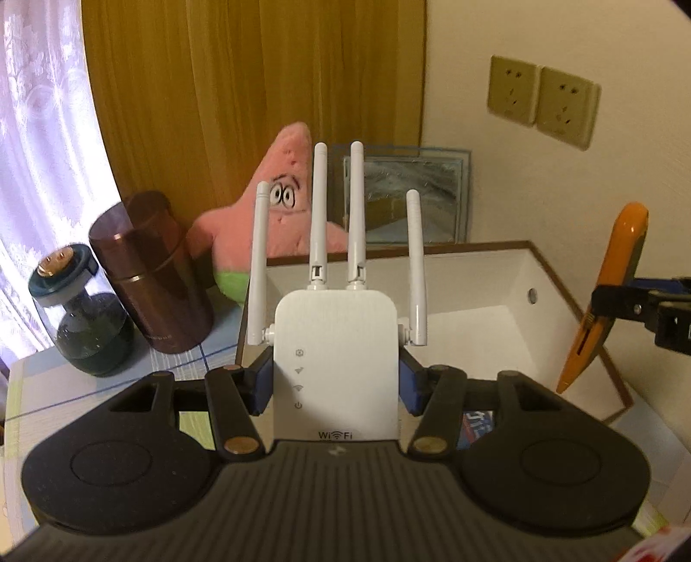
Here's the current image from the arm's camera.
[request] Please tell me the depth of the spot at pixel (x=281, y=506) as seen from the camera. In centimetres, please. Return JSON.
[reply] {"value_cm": 4.4}
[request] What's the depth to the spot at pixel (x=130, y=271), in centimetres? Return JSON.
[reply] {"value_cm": 30.1}
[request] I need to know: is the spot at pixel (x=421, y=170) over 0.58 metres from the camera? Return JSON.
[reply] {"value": false}
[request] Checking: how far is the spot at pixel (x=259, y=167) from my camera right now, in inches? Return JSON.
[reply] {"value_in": 15.6}
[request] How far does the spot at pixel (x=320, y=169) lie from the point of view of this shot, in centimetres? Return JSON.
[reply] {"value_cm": 17.2}
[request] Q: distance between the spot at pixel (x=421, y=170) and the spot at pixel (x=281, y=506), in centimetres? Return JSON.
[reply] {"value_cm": 48.0}
